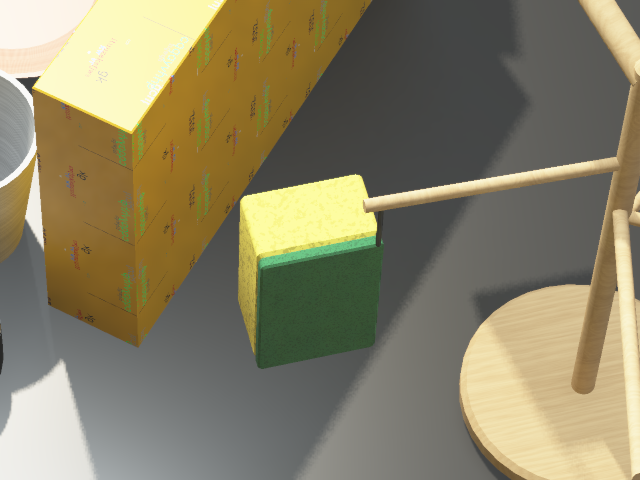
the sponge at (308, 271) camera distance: 135 cm
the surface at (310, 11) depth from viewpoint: 155 cm
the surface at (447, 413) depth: 151 cm
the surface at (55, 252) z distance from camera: 149 cm
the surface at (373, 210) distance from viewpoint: 132 cm
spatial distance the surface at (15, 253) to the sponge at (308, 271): 25 cm
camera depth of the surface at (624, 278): 132 cm
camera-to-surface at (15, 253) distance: 155 cm
